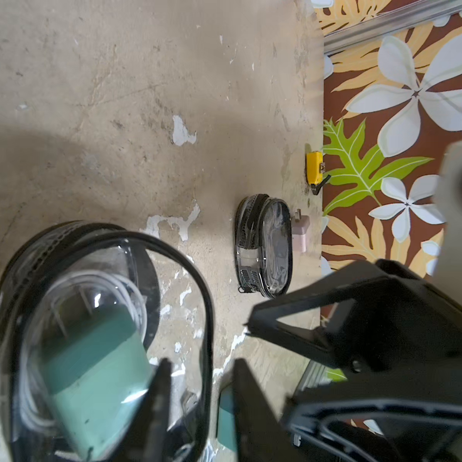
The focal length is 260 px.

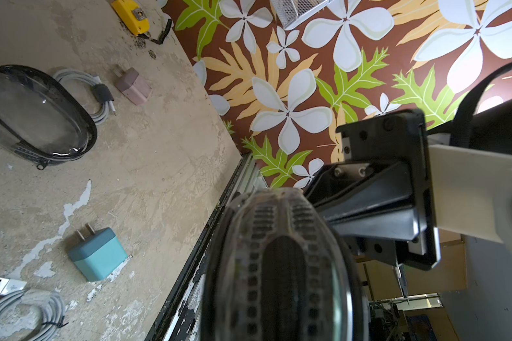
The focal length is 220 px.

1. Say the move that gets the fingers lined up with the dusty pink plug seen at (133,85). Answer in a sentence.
The sideways and vertical offset from the gripper's axis to the dusty pink plug seen at (133,85) is 24.2 centimetres to the left and 4.3 centimetres up.
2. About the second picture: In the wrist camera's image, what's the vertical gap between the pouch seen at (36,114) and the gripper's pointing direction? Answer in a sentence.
Measured in the wrist cam image, the pouch seen at (36,114)'s vertical distance from the end effector's aim line is 2.7 centimetres up.
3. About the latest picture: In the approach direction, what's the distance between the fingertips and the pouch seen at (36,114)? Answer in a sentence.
The gripper's remaining advance to be level with the pouch seen at (36,114) is 20.2 centimetres.
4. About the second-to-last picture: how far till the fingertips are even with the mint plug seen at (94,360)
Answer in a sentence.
For the fingertips to be even with the mint plug seen at (94,360), the arm must advance 1.1 centimetres.
